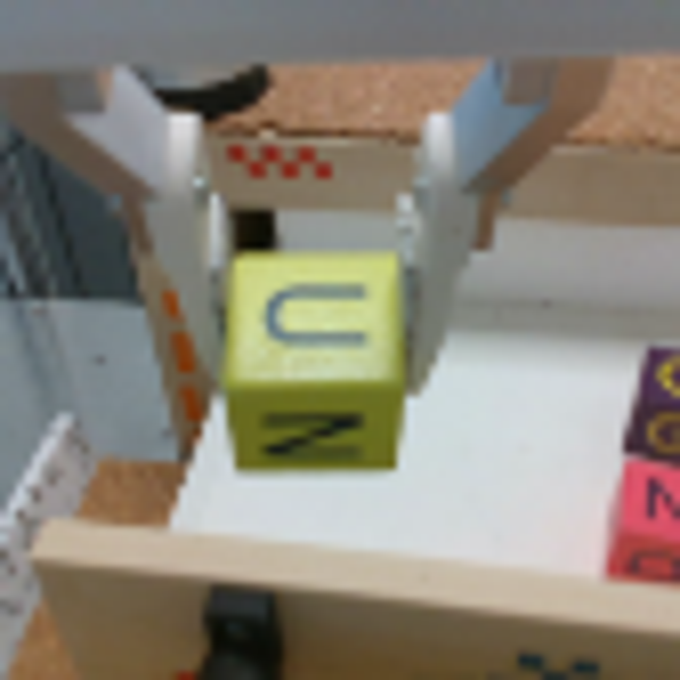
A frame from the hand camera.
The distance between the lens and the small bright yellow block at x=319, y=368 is 0.19 metres.
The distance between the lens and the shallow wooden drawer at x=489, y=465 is 0.38 metres.
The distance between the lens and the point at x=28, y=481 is 0.48 metres.
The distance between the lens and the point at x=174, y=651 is 0.29 metres.
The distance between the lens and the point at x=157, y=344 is 0.48 metres.
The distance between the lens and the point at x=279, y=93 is 0.41 metres.
